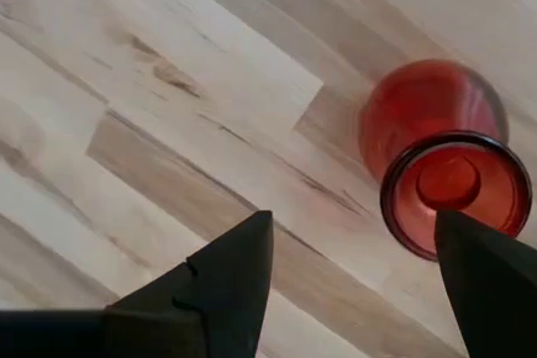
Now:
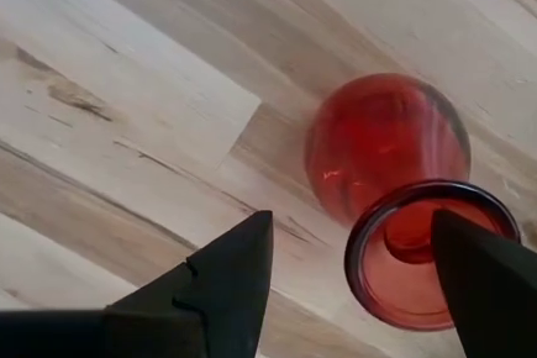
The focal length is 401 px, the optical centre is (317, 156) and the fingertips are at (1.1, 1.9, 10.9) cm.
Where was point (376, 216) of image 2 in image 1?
[403, 165]
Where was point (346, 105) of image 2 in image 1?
[395, 86]
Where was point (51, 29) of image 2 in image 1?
[158, 20]
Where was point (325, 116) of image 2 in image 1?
[377, 96]
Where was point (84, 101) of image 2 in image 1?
[179, 80]
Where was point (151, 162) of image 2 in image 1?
[228, 134]
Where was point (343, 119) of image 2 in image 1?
[392, 97]
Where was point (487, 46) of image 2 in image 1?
[532, 36]
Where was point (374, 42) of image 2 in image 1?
[428, 34]
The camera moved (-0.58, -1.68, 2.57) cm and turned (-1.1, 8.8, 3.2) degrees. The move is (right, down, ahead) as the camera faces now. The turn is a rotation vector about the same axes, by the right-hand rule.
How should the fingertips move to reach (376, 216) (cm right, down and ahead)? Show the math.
In image 1: (403, 165)
Lens distortion: small
Corrected for the turn = (403, 165) rotated by (1.1, -8.8, -3.2) degrees = (340, 154)
Parallax in y = 154 − 216 = -62 px
Pixels from centre = 154 − 156 = -2 px
Depth = (focal length × move down − pixels from centre × move ahead) / parallax = (401 × (-1.68) − (-2) × 2.57) / (-62) = (-673.68 − (-5.14)) / (-62) = -668.54 / (-62) = 10.8 cm
Right of the camera = (x − centre x) × depth / focal length = (376 − 317) × 10.8 / 401 = 1.6 cm
Down from the camera = (y − centre y) × depth / focal length = (216 − 156) × 10.8 / 401 = 1.6 cm
Offset = (right, down, depth) − fingertips = (1.6, 1.6, 10.8) − (1.1, 1.9, 10.9) = (0.5, -0.3, -0.1) cm
If I closed now, would that point be between the fingertips? yes
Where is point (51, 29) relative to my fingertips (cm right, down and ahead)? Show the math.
In image 1: (158, 20)
Lens distortion: small
Corrected for the turn = (158, 20) rotated by (1.1, -8.8, -3.2) degrees = (72, 12)
Parallax in x = 72 − 51 = 21 px
Pixels from centre = 72 − 317 = -245 px
Depth = (focal length × move right − pixels from centre × move ahead) / parallax = (401 × (-0.58) − (-245) × 2.57) / 21 = (-232.58 − (-629.65)) / 21 = 397.07 / 21 = 18.9 cm
Right of the camera ≈ -12.7 cm
Down from the camera ≈ -6.1 cm
Offset = (right, down, depth) − fingertips = (-12.7, -6.1, 18.9) − (1.1, 1.9, 10.9) = (-13.8, -8.0, 8.0) cm
If I closed now, would that point be between the fingertips? no
